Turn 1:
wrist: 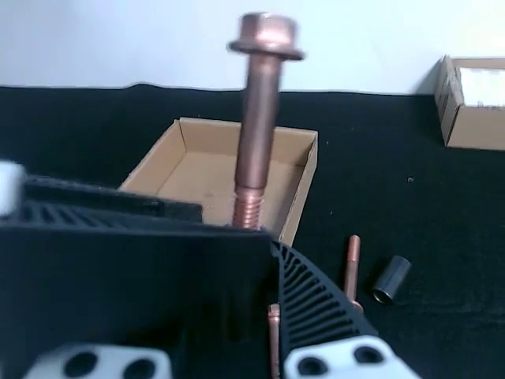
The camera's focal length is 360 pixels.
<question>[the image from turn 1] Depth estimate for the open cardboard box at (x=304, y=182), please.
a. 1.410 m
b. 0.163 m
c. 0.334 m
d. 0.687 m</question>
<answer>c</answer>
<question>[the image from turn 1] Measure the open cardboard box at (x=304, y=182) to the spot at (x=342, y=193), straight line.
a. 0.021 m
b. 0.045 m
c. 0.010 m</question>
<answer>b</answer>
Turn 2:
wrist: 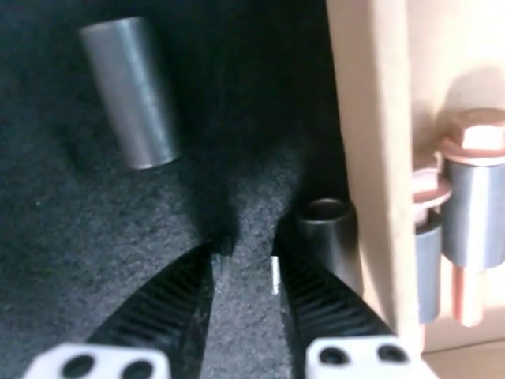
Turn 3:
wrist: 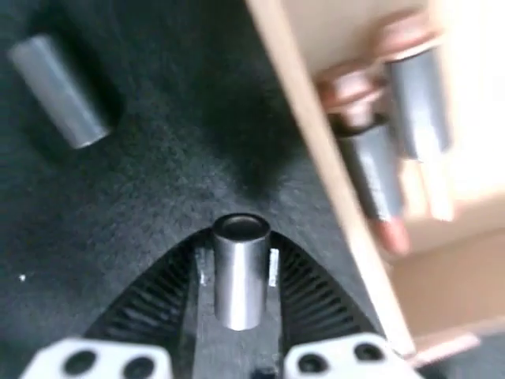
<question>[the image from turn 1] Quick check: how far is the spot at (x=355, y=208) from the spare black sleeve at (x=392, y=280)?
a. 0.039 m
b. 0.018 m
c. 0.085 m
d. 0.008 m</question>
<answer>c</answer>
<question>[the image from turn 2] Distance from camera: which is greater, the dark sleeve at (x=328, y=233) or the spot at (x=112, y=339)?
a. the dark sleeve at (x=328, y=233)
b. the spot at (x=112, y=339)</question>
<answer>a</answer>
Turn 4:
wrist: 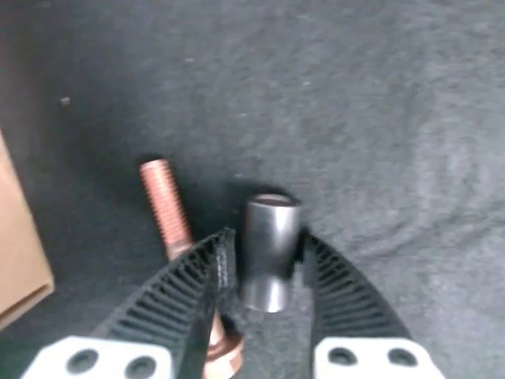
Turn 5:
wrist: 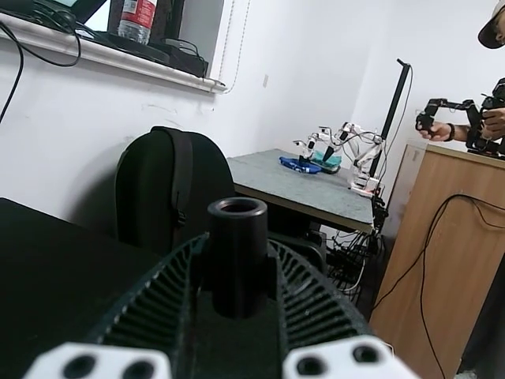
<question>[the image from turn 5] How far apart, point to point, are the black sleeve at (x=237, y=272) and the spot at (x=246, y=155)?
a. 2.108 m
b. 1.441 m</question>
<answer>b</answer>
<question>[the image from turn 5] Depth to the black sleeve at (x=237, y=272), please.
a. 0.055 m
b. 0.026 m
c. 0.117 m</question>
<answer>c</answer>
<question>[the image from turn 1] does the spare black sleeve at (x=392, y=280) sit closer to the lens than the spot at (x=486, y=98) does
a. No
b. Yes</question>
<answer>b</answer>
